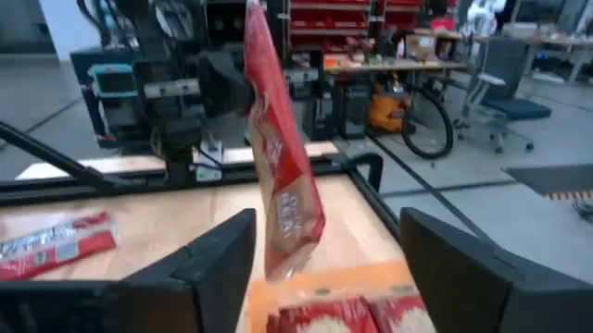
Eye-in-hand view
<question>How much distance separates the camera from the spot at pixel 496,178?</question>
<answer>I'd estimate 2.391 m.</answer>
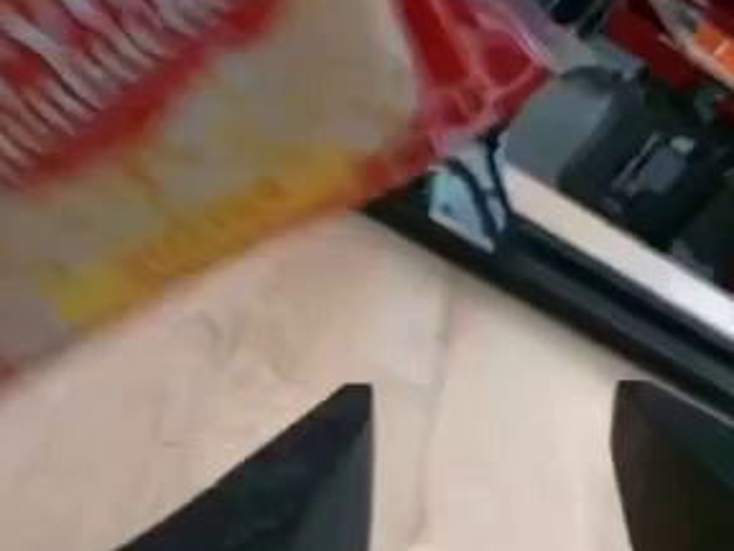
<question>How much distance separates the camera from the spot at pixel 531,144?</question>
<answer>I'd estimate 3.159 m.</answer>
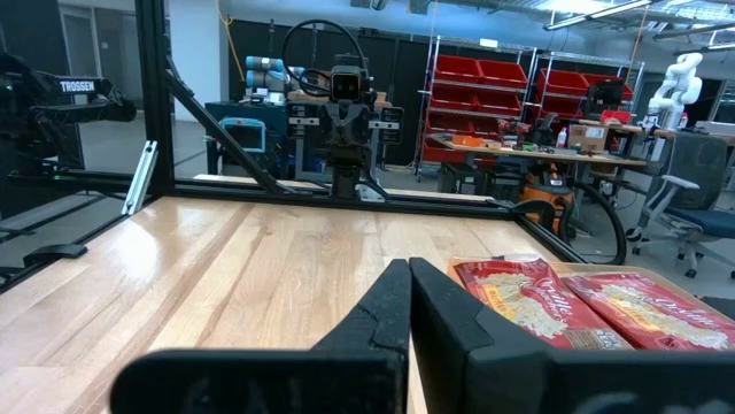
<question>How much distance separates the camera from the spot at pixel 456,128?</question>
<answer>I'd estimate 4.333 m.</answer>
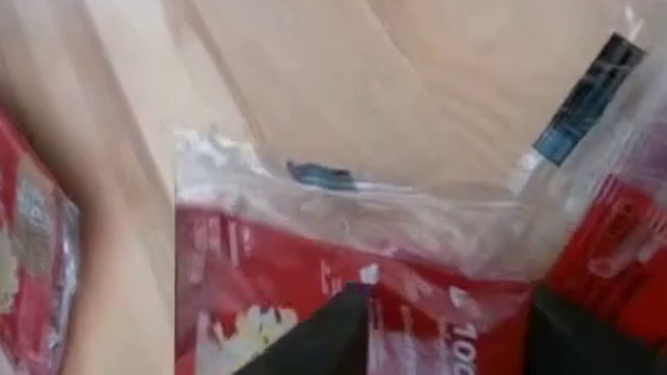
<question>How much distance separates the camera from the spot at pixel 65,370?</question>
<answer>I'd estimate 0.210 m.</answer>
